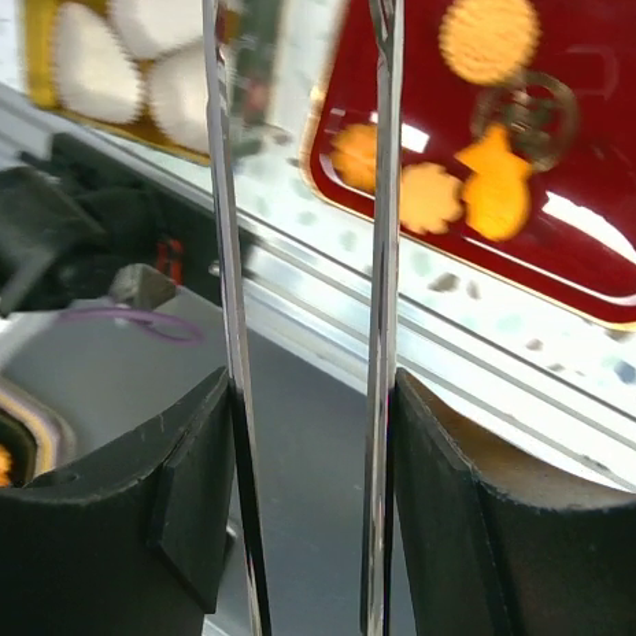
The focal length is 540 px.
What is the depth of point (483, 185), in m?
0.315
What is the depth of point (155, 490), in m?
0.073
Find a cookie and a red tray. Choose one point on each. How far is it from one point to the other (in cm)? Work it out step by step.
Cookie: pixel (431, 204), depth: about 33.2 cm
Red tray: pixel (631, 214), depth: about 30.3 cm
Gap in the image plane: about 10.8 cm
Depth gap = 33.2 - 30.3 = 2.9 cm
Straight-line distance = sqrt(gap in the image plane^2 + depth gap^2) = sqrt(10.8^2 + 2.9^2) = 11.2 cm
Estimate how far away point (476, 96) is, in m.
0.309
